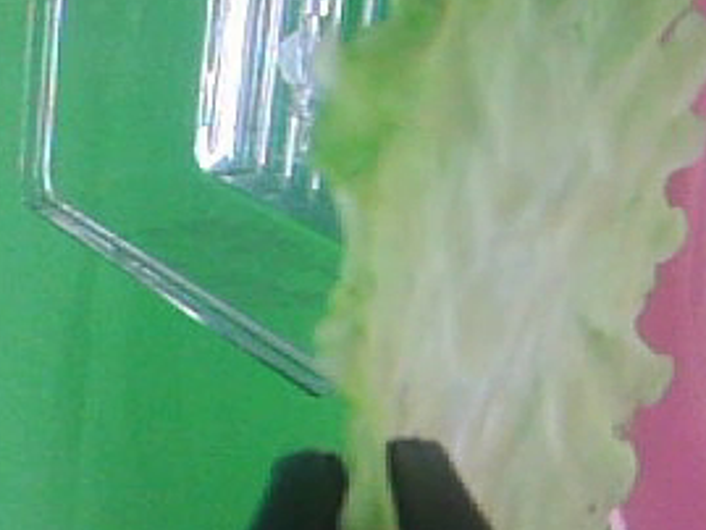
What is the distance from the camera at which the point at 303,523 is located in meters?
0.102

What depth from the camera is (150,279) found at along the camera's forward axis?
294 mm

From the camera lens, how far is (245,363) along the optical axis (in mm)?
362

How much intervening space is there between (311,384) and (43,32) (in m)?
0.129

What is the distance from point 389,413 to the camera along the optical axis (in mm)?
117

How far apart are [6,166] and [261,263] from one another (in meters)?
0.178

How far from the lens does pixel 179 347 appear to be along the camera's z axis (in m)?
0.387

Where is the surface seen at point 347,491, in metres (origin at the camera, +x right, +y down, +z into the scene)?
(0.000, 0.018, 0.108)

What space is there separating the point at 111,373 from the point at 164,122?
0.092 metres

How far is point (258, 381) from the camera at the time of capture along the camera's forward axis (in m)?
0.359

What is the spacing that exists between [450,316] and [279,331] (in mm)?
151

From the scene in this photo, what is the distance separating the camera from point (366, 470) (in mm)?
111

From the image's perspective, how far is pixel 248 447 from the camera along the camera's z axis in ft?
1.205

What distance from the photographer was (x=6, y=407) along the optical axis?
1.574ft

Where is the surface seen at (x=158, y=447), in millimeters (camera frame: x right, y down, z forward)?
(-59, 56, 404)

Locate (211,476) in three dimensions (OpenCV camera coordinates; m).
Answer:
(-0.041, 0.061, 0.383)
